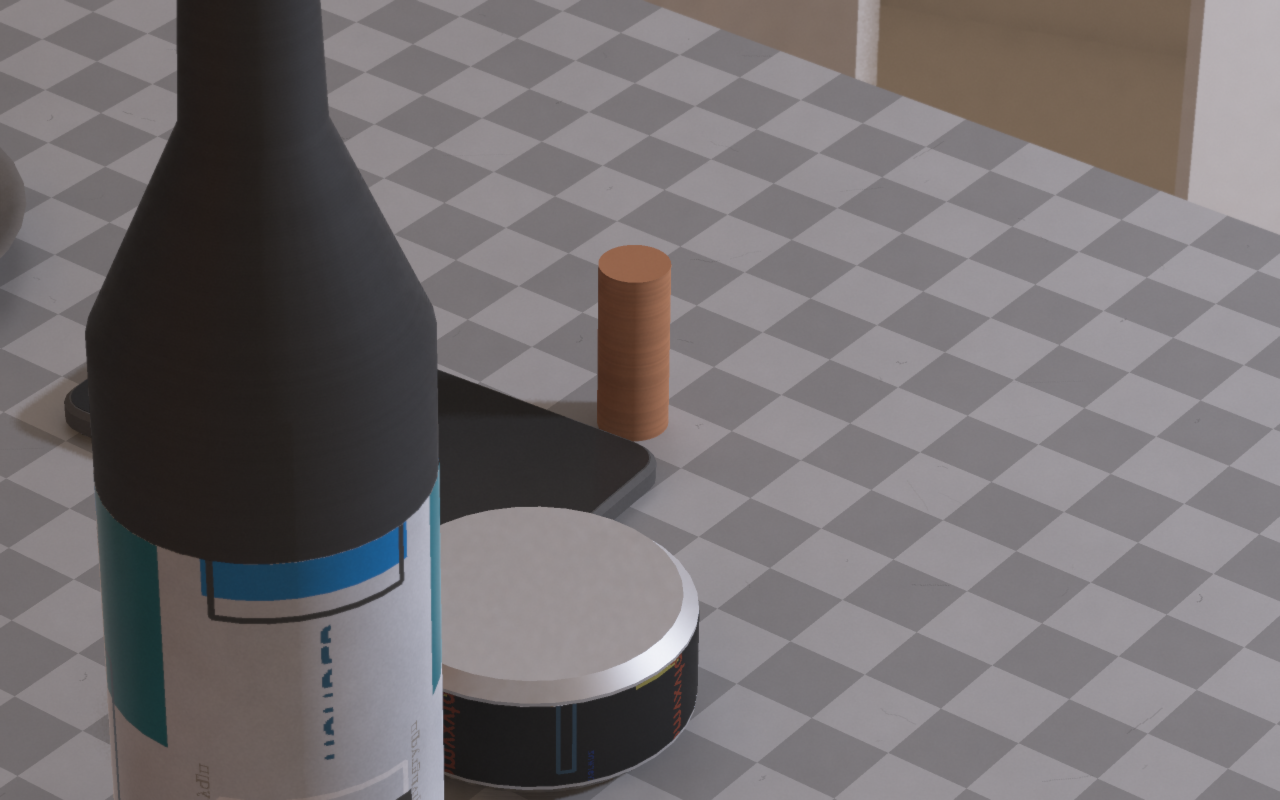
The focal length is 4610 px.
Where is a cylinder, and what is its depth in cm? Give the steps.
Location: (633, 342)
Endpoints: (632, 440), (634, 245)
Span in pixels = sqrt((634 - 632)**2 + (440 - 245)**2) = 195 px
True span ~ 5.6 cm
Depth = focal length * true span / span in pixels = 4610 * 5.6 / 195 = 132.4 cm
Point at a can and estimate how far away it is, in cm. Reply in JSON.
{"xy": [561, 649], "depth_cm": 115.6}
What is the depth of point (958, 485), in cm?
128.3
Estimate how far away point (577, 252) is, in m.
1.386
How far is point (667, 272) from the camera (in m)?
1.276
